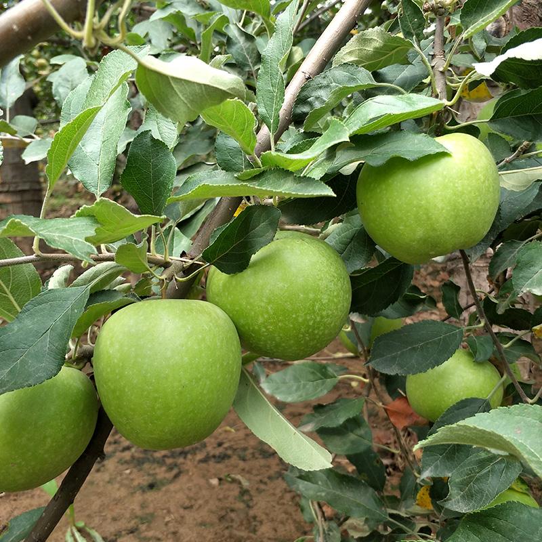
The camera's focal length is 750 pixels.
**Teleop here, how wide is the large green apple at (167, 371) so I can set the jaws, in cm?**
7.9 cm.

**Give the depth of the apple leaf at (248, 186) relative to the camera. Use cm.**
36.7 cm.

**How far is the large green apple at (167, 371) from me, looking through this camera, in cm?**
39.5 cm.

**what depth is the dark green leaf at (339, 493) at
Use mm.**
614 mm.

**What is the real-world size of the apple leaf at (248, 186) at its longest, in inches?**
3.2 in.

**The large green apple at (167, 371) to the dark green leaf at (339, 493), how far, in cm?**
27.8 cm.

